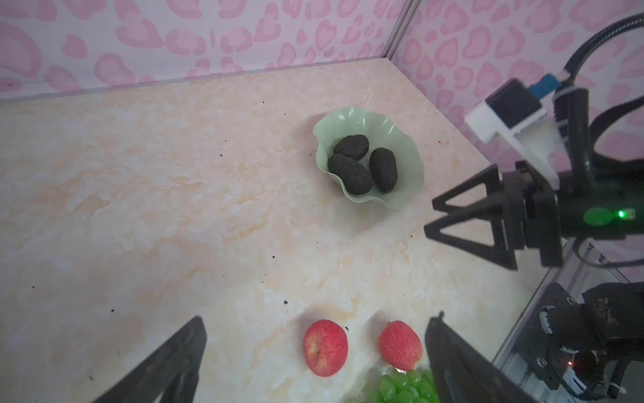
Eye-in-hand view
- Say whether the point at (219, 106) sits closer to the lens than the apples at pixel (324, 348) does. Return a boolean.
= false
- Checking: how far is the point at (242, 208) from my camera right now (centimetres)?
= 37.0
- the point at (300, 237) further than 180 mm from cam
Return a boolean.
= true
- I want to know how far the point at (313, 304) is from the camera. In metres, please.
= 0.327
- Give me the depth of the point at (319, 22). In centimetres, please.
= 58.4
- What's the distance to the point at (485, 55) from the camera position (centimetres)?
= 61.1
